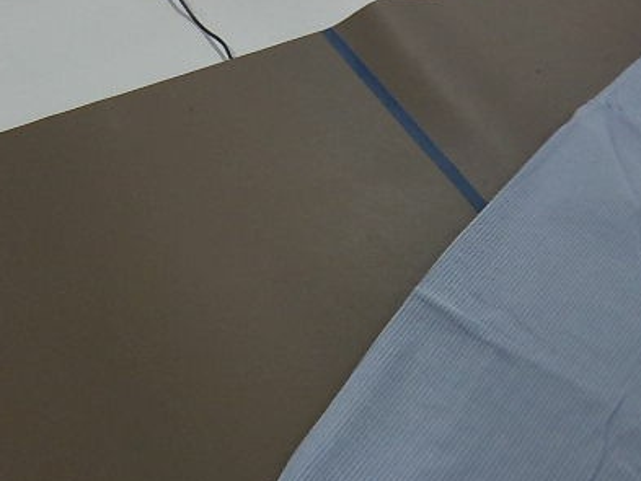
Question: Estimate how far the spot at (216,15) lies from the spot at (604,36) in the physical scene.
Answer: approximately 37.8 centimetres

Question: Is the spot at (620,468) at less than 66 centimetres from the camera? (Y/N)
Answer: Y

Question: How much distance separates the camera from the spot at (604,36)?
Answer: approximately 63.3 centimetres

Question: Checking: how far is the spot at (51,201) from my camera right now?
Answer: approximately 49.0 centimetres

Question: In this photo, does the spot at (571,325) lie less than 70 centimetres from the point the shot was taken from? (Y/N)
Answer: Y

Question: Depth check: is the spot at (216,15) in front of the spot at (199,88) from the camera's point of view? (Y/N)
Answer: N

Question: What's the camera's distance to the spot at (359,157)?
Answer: approximately 53.4 centimetres

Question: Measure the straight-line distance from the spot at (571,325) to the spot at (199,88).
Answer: approximately 30.7 centimetres

